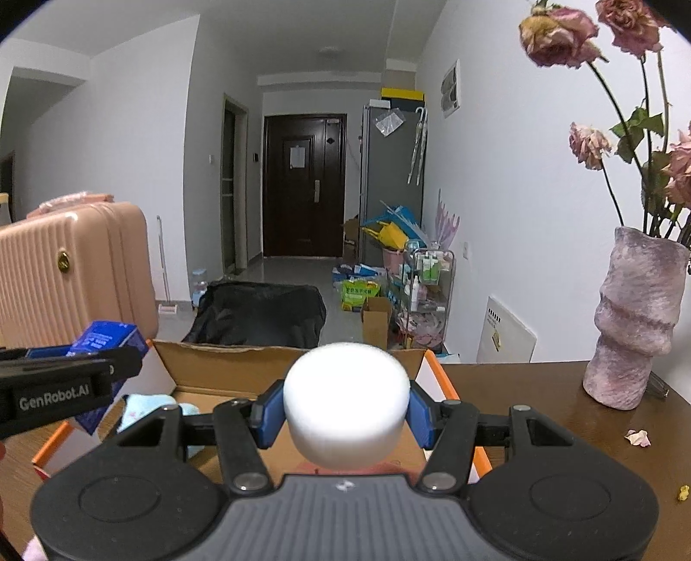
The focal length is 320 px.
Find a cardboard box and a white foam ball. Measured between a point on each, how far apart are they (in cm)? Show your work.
Cardboard box: at (225, 367), depth ≈ 34.8 cm
White foam ball: at (346, 401), depth ≈ 11.1 cm
Gap across the image ≈ 14.3 cm
Depth gap = 34.8 - 11.1 = 23.7 cm
Straight-line distance = sqrt(gap across the image^2 + depth gap^2) = sqrt(14.3^2 + 23.7^2) = 27.7 cm
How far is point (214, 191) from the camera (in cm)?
290.3
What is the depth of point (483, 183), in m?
1.359
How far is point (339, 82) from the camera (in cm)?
354.8
